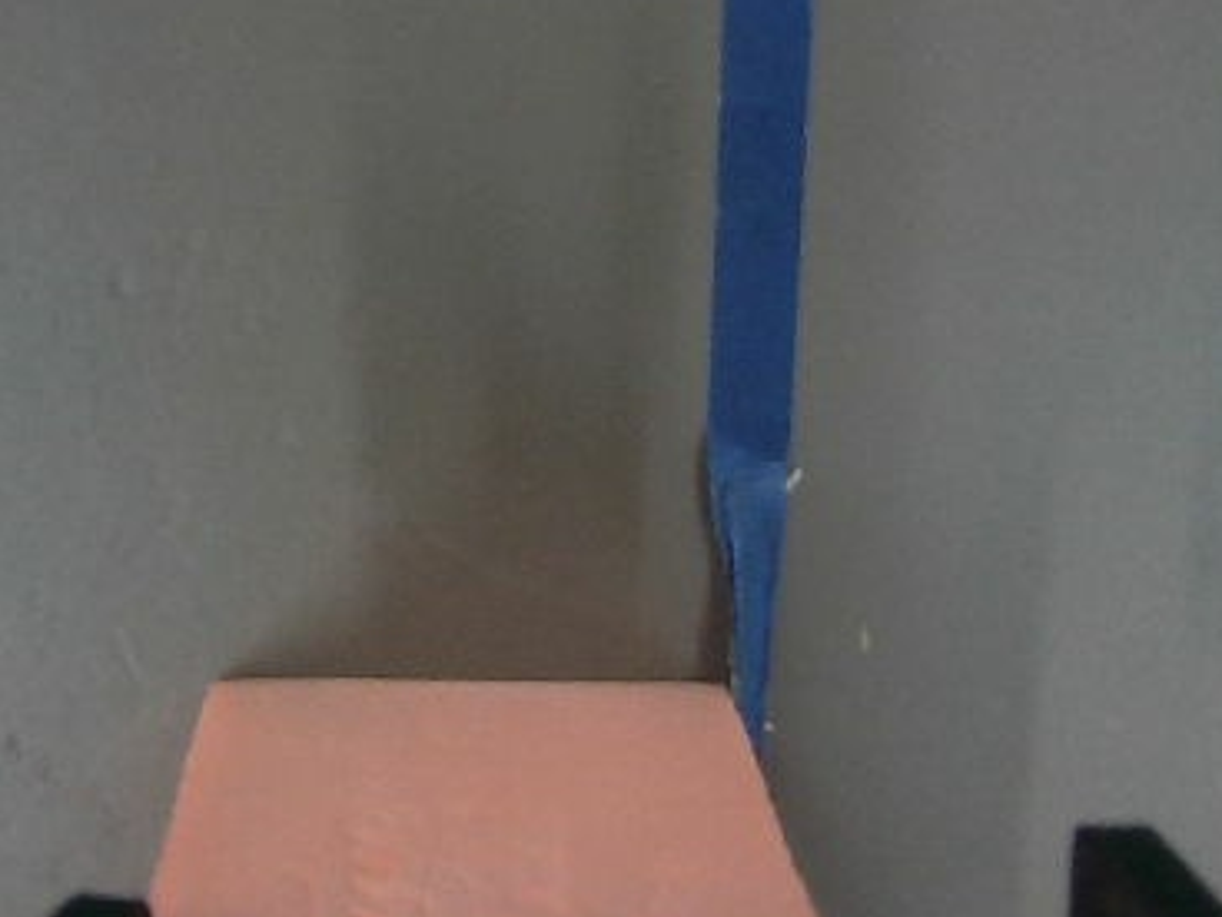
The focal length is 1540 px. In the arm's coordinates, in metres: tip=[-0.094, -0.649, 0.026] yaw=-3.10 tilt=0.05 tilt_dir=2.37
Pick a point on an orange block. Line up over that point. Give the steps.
Orange block: pixel (503, 888)
Spot straight below the gripper: (589, 870)
Gap right in the picture ≈ -0.011 m
Gap up in the picture ≈ 0.009 m
Picture right, in the arm's axes = (cos(yaw), sin(yaw)) = (cos(-3.10), sin(-3.10)) = (-0.999, -0.042)
Picture up, in the arm's axes = (-sin(yaw), cos(yaw)) = (0.042, -0.999)
Move = gap right · picture right + gap up · picture up = -0.011 · (-0.999, -0.042) + 0.009 · (0.042, -0.999) = (0.011, -0.009) m
Goal = tip + move = (-0.094, -0.649) + (0.011, -0.009) = (-0.083, -0.658) m
Length of the move = √(0.011² + (-0.009)²) = 0.014 m
Already lined up (within 0.02 m)? 0.014 < 0.02, so yes
